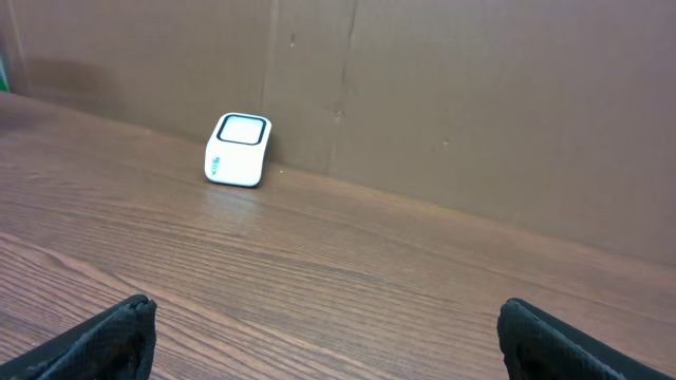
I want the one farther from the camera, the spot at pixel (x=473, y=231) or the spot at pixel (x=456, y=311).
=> The spot at pixel (x=473, y=231)
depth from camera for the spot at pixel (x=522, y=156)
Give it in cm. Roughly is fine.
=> Around 56 centimetres
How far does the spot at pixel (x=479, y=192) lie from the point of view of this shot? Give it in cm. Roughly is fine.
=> Around 60 centimetres
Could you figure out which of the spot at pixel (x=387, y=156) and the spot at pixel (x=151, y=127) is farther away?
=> The spot at pixel (x=151, y=127)
